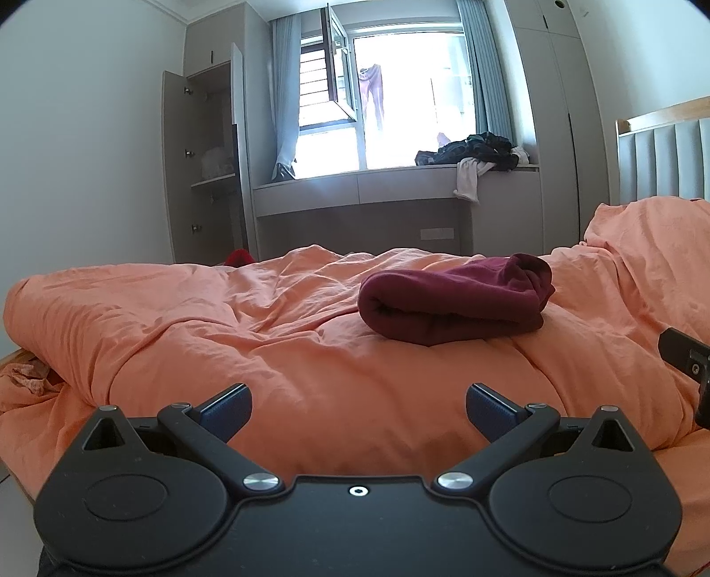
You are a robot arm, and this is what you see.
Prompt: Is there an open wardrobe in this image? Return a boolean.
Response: True

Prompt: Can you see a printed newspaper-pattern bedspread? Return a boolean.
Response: False

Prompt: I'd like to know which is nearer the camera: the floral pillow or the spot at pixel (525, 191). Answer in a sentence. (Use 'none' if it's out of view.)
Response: none

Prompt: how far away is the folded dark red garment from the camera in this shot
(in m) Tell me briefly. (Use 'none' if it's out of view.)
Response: 0.31 m.

